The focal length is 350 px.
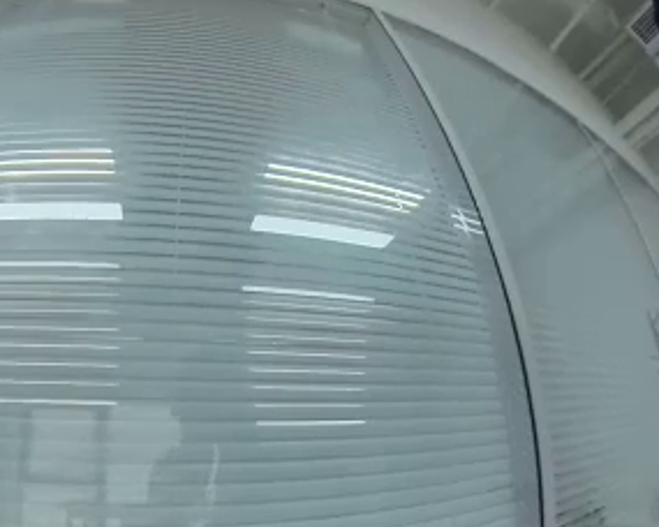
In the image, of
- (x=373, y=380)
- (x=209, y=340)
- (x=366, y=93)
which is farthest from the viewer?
(x=366, y=93)

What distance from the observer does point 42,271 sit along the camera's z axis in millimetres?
324

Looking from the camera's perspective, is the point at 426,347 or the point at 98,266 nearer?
the point at 98,266

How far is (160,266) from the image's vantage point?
0.39 m

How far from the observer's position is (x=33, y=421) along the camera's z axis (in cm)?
24.1

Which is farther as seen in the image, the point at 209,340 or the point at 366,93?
the point at 366,93

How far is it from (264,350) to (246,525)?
0.20 m

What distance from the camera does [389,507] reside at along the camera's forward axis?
0.36 meters

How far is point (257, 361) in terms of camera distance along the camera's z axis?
382 millimetres

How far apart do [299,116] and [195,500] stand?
2.093 feet

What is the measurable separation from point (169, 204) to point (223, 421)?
0.963 ft

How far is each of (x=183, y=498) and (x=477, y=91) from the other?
1.31 metres

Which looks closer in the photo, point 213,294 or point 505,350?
point 213,294

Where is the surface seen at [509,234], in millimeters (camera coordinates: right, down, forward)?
(376, -71, 750)

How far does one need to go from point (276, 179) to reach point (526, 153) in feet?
2.74

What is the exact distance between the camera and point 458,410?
1.562ft

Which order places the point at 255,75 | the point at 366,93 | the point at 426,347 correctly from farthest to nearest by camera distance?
the point at 366,93 > the point at 255,75 > the point at 426,347

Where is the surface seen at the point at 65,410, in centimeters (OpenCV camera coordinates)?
(-26.1, 13.7, 26.2)

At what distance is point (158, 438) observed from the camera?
0.29 meters

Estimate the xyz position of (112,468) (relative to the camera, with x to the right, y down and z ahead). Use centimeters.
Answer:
(-20.7, 19.4, 25.5)

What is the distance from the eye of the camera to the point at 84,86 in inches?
19.98

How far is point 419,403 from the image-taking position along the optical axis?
0.45 metres

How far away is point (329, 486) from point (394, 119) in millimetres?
726
